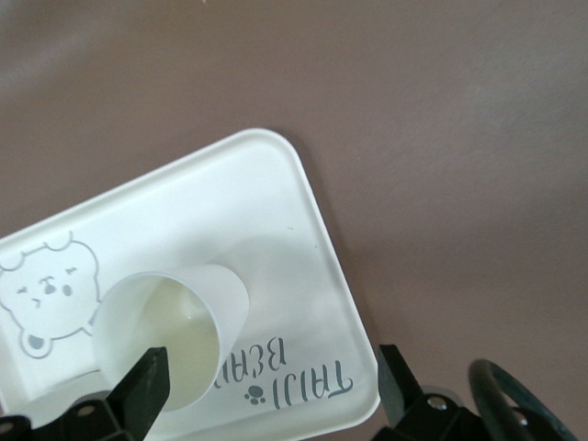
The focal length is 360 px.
Ignoring sideways offset, the cup is ahead of the fingertips along the approach axis by ten centimetres.
Measured left/right from the fingertips, the cup sits seven centimetres to the left.
As shown by the wrist cam, the gripper reaches the tray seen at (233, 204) in aim by moving up.
